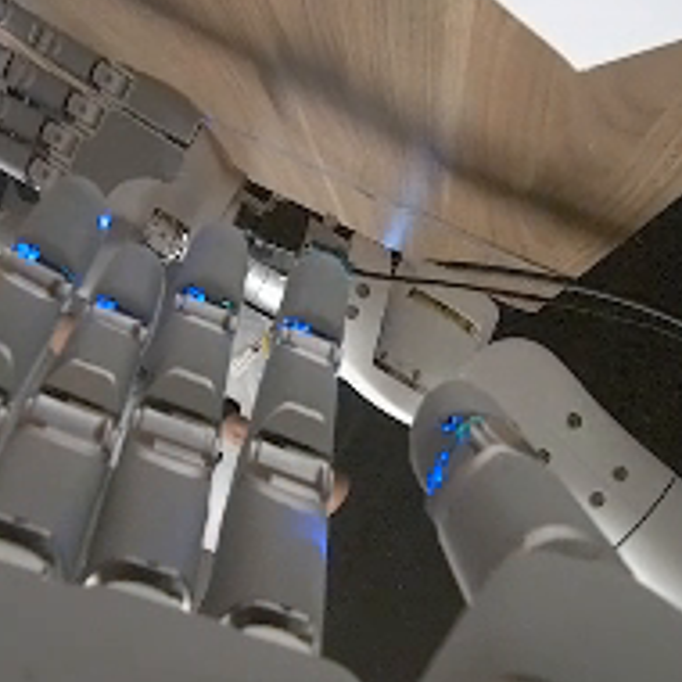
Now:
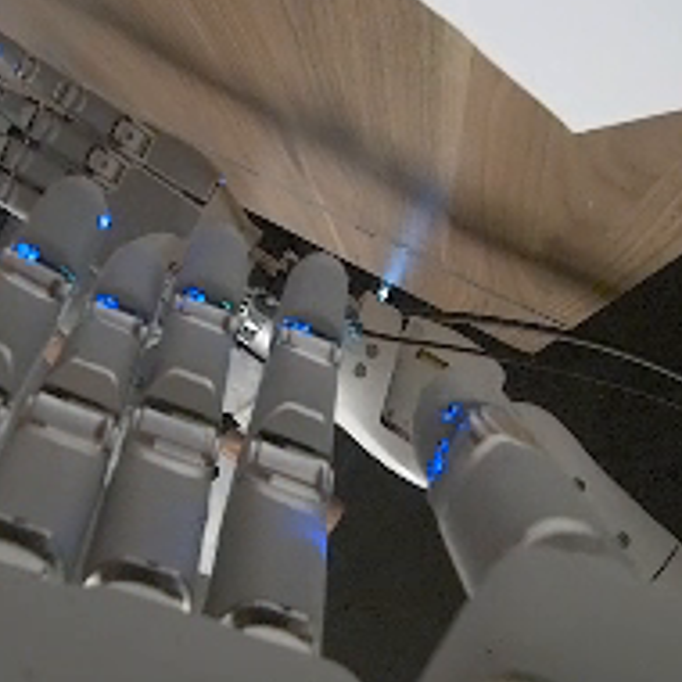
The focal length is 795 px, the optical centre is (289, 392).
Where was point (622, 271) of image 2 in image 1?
[625, 213]
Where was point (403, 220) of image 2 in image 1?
[404, 179]
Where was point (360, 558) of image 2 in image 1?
[358, 533]
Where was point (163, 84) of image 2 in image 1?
[162, 48]
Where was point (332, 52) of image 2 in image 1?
[335, 1]
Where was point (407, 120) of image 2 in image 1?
[409, 69]
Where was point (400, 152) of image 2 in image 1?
[402, 104]
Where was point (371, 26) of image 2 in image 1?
out of view
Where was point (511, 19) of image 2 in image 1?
out of view
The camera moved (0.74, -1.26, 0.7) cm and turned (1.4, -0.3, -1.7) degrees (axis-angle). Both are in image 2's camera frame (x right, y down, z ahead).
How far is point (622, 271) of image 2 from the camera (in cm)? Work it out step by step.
Same point in image 1: (625, 213)
Lens distortion: small, but non-square pixels can throw off triangulation
Estimated depth: about 41.6 cm
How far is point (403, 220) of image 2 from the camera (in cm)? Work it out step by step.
Same point in image 1: (404, 179)
Lens distortion: small, but non-square pixels can throw off triangulation
Estimated depth: about 55.3 cm
